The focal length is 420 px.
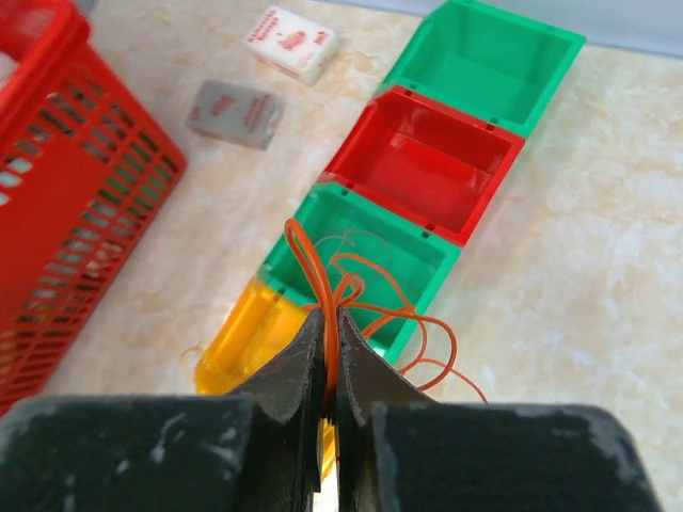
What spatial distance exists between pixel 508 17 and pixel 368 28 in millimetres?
192

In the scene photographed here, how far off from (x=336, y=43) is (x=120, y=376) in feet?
1.613

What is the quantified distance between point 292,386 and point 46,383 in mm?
565

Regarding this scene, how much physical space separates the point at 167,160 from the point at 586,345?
0.500 m

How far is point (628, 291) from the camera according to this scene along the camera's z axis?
40.9cm

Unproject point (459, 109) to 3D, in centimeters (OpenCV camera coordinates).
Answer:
(11.5, -14.7, 40.7)

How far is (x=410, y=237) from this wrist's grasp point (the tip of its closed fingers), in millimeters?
262

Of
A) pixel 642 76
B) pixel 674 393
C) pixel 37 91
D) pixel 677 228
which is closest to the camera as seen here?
pixel 37 91

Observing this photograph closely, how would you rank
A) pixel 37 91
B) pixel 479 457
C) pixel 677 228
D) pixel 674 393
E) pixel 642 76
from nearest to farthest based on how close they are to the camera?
pixel 479 457
pixel 37 91
pixel 674 393
pixel 677 228
pixel 642 76

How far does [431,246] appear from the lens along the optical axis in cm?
38.1

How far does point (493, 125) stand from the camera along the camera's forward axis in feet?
1.293

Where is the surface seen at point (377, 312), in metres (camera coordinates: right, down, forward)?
(0.038, 0.055, 0.443)

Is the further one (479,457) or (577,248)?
(577,248)

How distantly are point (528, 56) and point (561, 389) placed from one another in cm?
34.8

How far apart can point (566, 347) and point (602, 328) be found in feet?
0.130

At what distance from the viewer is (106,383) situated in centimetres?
49.6

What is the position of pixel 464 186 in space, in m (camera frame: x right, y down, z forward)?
(0.137, -0.082, 0.464)

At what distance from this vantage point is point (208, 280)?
502mm

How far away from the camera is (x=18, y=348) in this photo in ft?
1.444

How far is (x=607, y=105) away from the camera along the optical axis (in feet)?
1.503

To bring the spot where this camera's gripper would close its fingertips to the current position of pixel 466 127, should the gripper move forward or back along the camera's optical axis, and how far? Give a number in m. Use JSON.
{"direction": "forward", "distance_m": 0.257}

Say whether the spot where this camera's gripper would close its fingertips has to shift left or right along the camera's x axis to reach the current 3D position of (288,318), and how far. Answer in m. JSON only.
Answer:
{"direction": "left", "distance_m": 0.055}

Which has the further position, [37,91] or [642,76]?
[642,76]

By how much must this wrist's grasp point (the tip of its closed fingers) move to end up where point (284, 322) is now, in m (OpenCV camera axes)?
(-0.060, 0.050, 0.317)

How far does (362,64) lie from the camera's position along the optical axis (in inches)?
21.00

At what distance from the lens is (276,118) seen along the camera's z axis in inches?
20.74

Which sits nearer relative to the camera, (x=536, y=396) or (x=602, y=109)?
(x=536, y=396)
